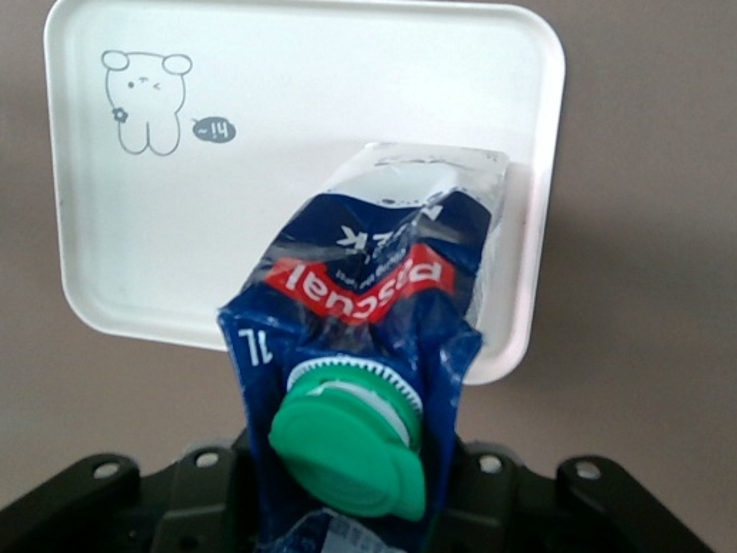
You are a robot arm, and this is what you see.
> Is the claim 'the tray @ column 207, row 110 is not on the left side of the photo' correct?
No
> The tray @ column 207, row 110 should sit in the middle of the final image. Adding canvas is not allowed, only trimming: which side, right or left?
Right
